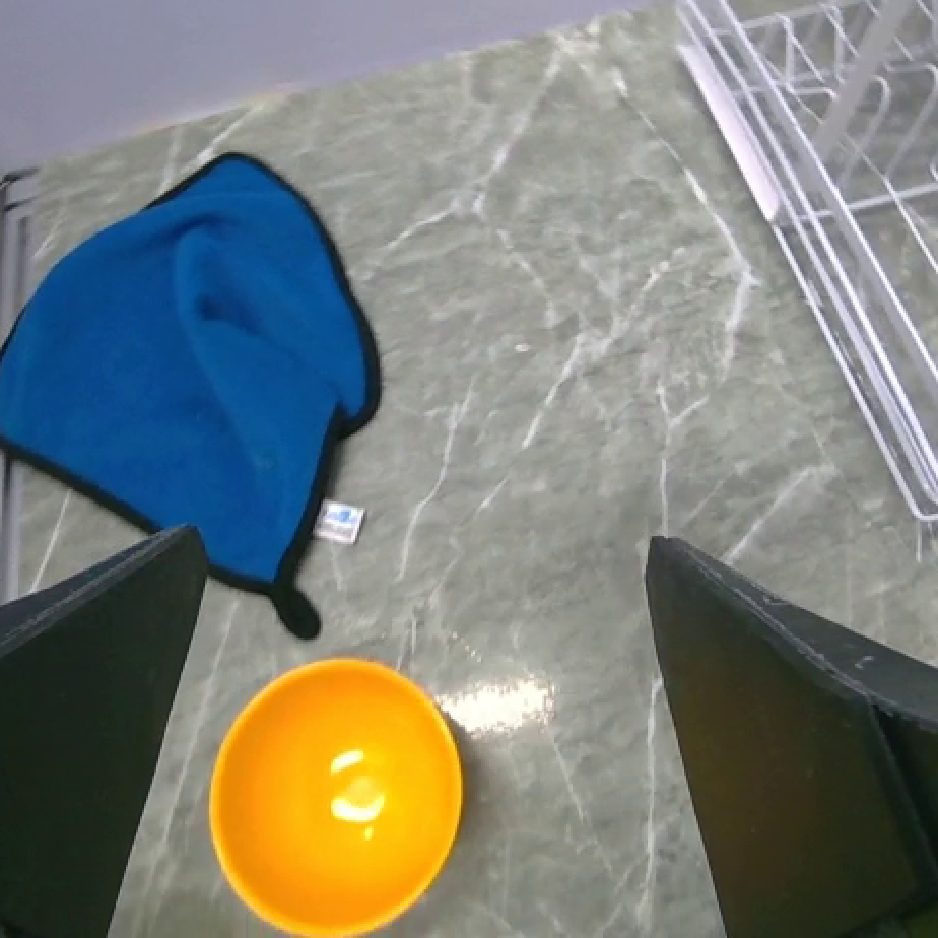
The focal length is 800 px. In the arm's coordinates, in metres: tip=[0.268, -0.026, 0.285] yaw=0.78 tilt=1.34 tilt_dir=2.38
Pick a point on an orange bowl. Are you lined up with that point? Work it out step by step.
Orange bowl: pixel (338, 774)
Spot straight below the gripper: (509, 737)
Error right in the picture: about -0.083 m
Error up in the picture: about -0.020 m
Picture right, in the arm's axes = (cos(yaw), sin(yaw)) = (cos(0.78), sin(0.78)) = (0.711, 0.703)
Picture up, in the arm's axes = (-sin(yaw), cos(yaw)) = (-0.703, 0.711)
Move = error right * picture right + error up * picture up = -0.083 * (0.711, 0.703) + (-0.020) * (-0.703, 0.711) = (-0.045, -0.073) m
New position = tip + move = (0.268, -0.026) + (-0.045, -0.073) = (0.223, -0.099) m
Distance to move = sqrt((-0.045)^2 + (-0.073)^2) = 0.086 m
Lined up (within 0.02 m)? 0.086 >= 0.02, so no
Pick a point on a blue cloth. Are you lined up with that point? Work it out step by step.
Blue cloth: pixel (183, 370)
Spot straight below the gripper: (509, 737)
Error right in the picture: about -0.203 m
Error up in the picture: about 0.220 m
Picture right, in the arm's axes = (cos(yaw), sin(yaw)) = (cos(0.78), sin(0.78)) = (0.711, 0.703)
Picture up, in the arm's axes = (-sin(yaw), cos(yaw)) = (-0.703, 0.711)
Move = error right * picture right + error up * picture up = -0.203 * (0.711, 0.703) + 0.220 * (-0.703, 0.711) = (-0.299, 0.014) m
New position = tip + move = (0.268, -0.026) + (-0.299, 0.014) = (-0.031, -0.012) m
Distance to move = sqrt((-0.299)^2 + 0.014^2) = 0.299 m
Lined up (within 0.02 m)? 0.299 >= 0.02, so no
